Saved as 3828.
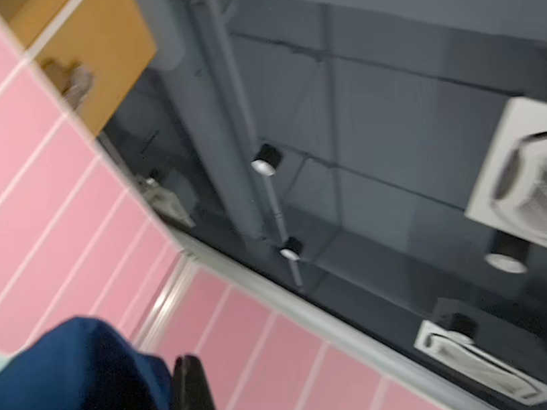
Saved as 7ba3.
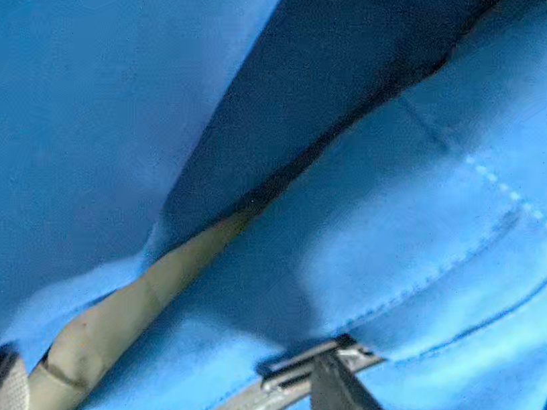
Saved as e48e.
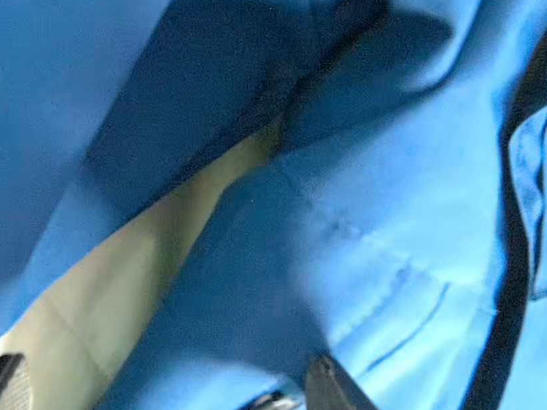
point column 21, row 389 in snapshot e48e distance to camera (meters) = 0.081
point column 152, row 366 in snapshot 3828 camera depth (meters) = 0.089
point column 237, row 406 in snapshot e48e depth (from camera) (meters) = 0.114
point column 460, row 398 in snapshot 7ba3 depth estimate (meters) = 0.146
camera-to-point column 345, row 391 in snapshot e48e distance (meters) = 0.090
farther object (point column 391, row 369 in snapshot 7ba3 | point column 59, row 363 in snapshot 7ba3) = point column 391, row 369 in snapshot 7ba3
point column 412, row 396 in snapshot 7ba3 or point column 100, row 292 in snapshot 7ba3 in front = point column 100, row 292 in snapshot 7ba3
